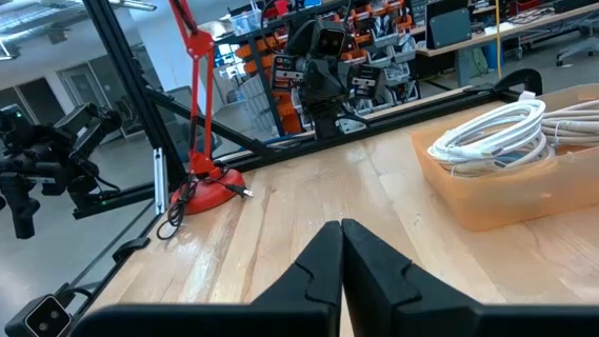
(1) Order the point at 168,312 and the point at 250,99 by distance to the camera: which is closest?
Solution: point at 168,312
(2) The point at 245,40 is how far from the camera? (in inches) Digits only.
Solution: 126.0
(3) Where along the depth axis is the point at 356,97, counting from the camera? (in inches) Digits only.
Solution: 23.4
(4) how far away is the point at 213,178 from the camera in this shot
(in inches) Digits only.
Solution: 26.2
